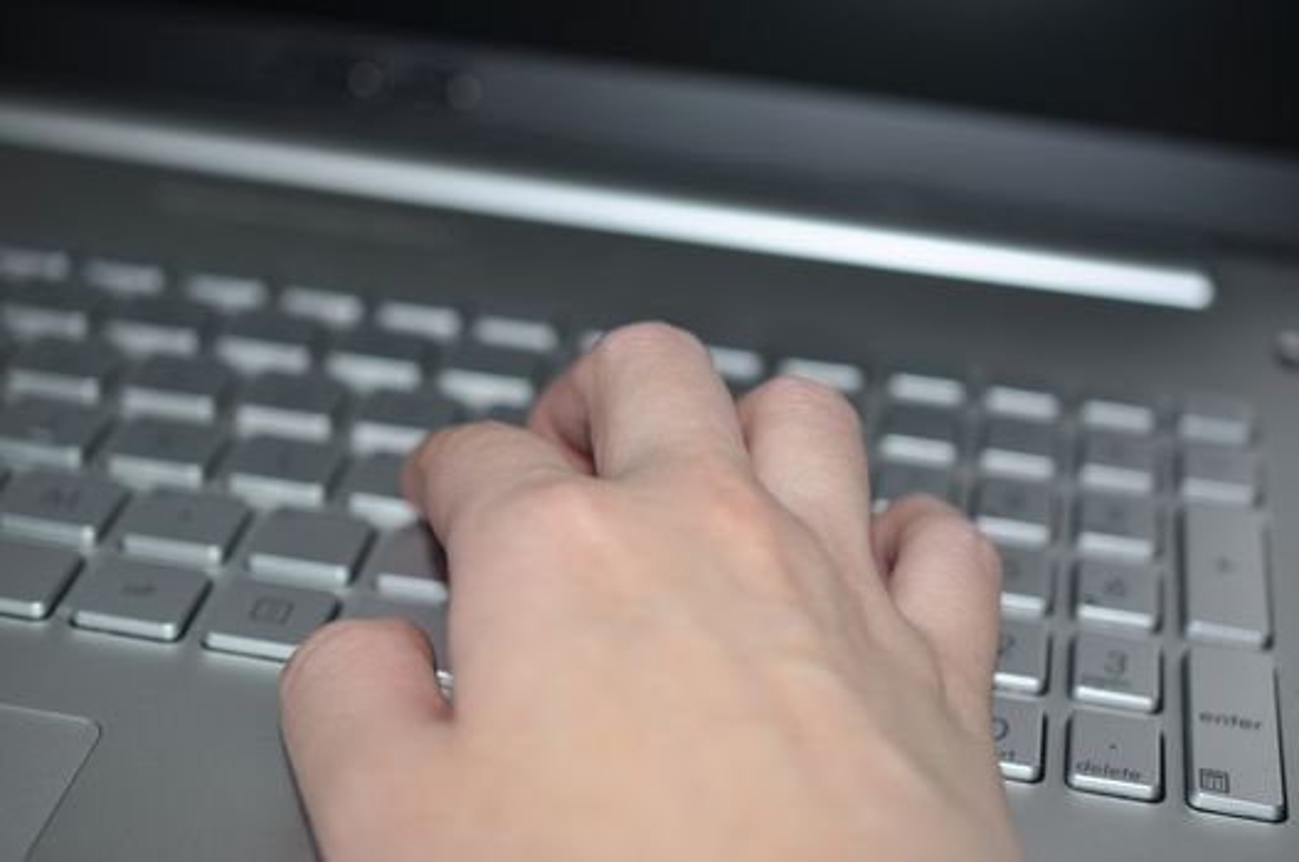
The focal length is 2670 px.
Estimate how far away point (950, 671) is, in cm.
41.3
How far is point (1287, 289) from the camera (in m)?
0.55
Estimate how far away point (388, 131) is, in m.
0.57
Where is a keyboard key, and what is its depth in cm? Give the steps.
Location: (1233, 735)
Edges: (1223, 651), (1243, 816)
Span in the image = √((1243 − 1223)² + (816 − 651)²) = 166 px
Physical span ≈ 2.7 cm
Distance = focal length × physical span ÷ span in the image = 2670 × 2.7 ÷ 166 = 43.4 cm
